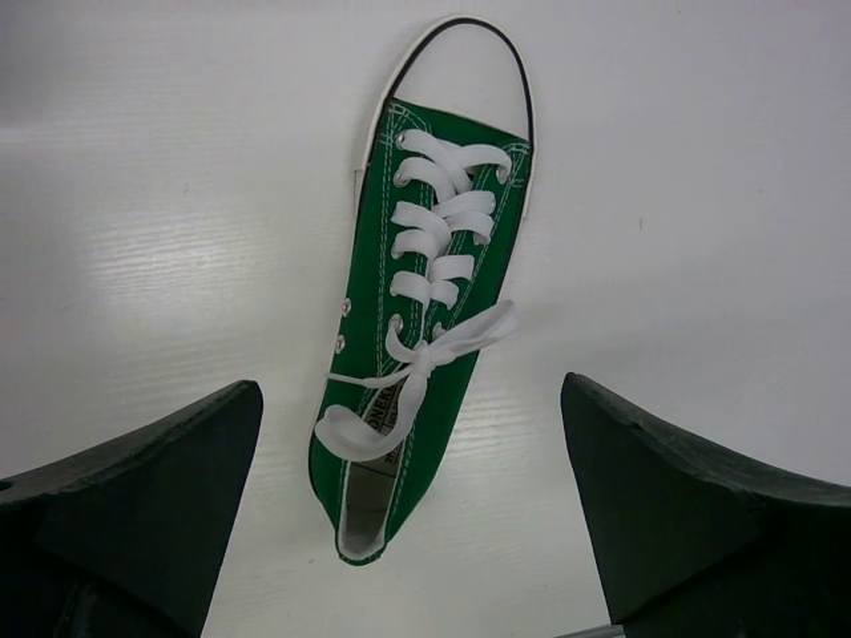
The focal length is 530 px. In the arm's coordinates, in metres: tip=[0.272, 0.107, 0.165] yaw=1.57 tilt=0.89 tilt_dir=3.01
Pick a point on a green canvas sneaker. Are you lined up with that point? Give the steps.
Green canvas sneaker: at (444, 176)
Spot straight below the gripper: (391, 373)
Gap right in the picture ≈ 0.027 m
Gap up in the picture ≈ 0.084 m
Picture right, in the arm's axes = (cos(yaw), sin(yaw)) = (cos(1.57), sin(1.57)) = (0.001, 1.000)
Picture up, in the arm's axes = (-sin(yaw), cos(yaw)) = (-1.000, 0.001)
Move = gap right × picture right + gap up × picture up = 0.027 × (0.001, 1.000) + 0.084 × (-1.000, 0.001) = (-0.084, 0.027) m
Target = tip + move = (0.272, 0.107) + (-0.084, 0.027) = (0.188, 0.134) m
Distance to move = √((-0.084)² + 0.027²) = 0.088 m
Lined up (within 0.02 m)? 0.088 ≥ 0.02, so no
